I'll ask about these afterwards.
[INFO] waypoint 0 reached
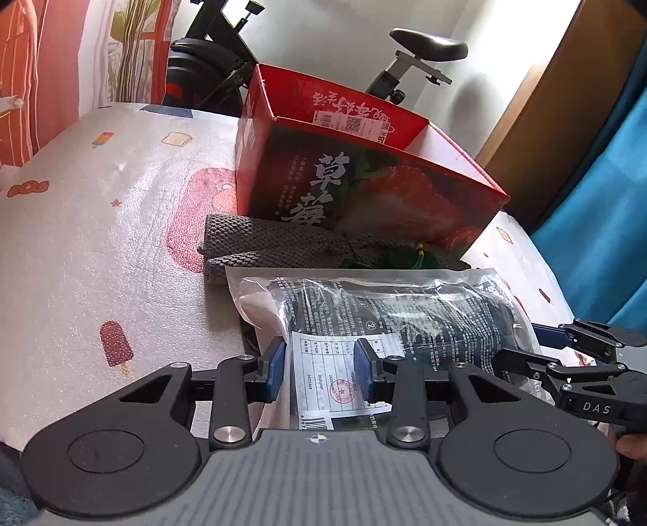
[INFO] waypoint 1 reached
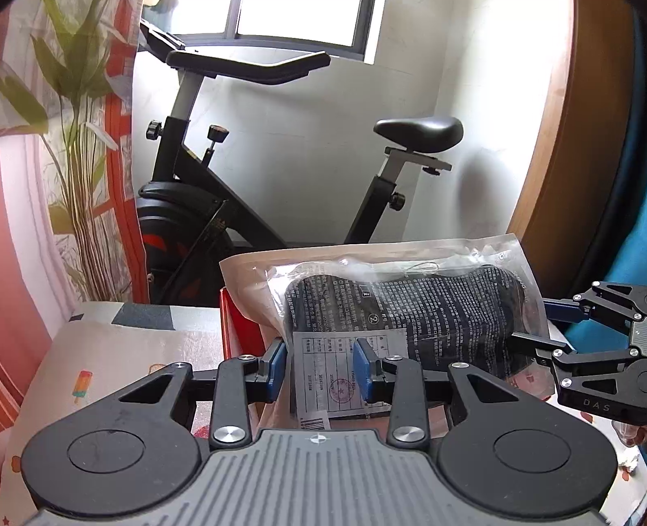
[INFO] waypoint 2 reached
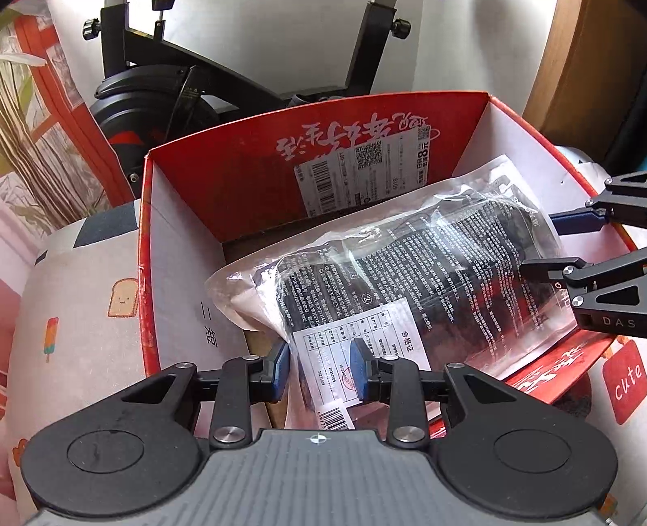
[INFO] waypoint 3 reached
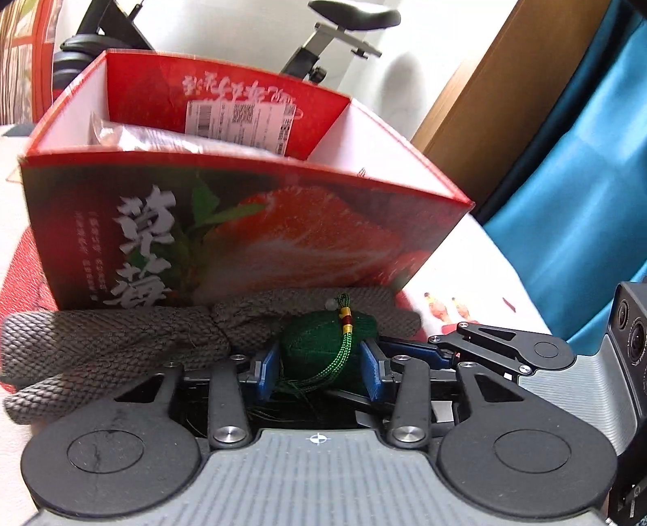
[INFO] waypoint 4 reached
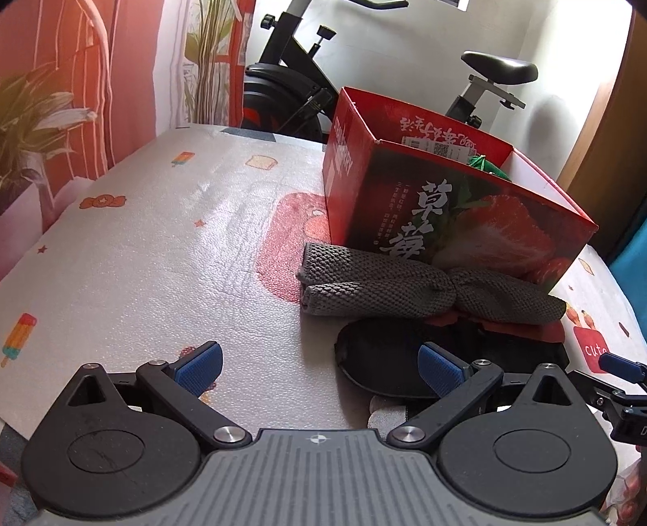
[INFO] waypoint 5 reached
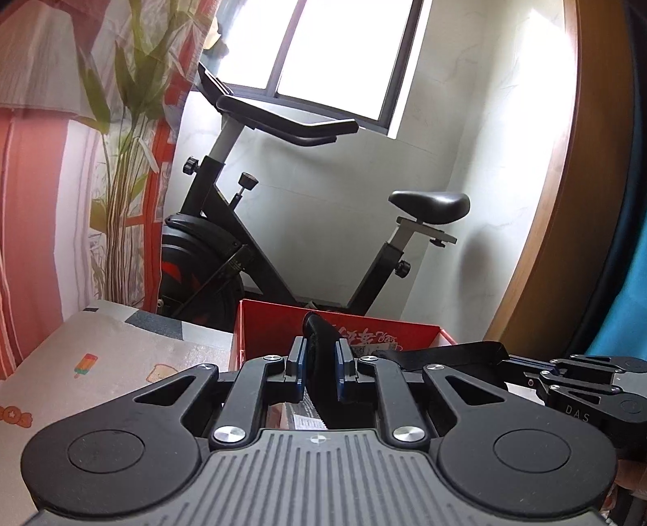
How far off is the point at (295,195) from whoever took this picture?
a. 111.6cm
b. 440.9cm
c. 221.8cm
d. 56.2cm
a
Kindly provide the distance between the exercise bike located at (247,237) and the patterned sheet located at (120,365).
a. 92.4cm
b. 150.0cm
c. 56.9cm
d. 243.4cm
c
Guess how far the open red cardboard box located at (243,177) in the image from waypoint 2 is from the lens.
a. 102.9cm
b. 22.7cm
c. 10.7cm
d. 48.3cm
b
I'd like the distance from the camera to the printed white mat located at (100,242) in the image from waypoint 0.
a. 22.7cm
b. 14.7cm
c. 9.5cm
a
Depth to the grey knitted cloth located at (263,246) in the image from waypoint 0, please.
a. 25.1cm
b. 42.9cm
a
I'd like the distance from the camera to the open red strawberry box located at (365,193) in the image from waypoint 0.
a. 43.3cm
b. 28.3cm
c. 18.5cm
b
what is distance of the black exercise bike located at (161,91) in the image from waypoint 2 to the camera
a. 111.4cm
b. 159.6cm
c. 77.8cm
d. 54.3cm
d
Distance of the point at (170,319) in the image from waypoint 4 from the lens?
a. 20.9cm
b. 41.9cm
a
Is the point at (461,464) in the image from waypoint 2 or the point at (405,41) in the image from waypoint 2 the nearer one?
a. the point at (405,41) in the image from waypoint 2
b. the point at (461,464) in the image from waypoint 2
b
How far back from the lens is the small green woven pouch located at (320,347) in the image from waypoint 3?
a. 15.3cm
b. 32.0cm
a
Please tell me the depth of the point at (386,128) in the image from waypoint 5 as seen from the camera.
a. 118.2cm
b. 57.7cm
a
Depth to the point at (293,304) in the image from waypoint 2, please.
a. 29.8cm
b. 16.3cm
b
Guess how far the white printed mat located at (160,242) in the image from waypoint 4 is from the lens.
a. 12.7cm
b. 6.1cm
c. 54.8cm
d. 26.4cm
d
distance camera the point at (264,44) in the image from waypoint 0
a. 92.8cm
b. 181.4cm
a
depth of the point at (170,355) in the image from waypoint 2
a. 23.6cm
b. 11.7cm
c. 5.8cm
b
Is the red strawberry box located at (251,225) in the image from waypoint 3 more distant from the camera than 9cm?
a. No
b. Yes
b
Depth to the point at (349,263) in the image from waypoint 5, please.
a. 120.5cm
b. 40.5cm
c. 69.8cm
a
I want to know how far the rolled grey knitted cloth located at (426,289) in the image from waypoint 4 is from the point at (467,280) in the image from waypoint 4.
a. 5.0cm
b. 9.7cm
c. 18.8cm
a
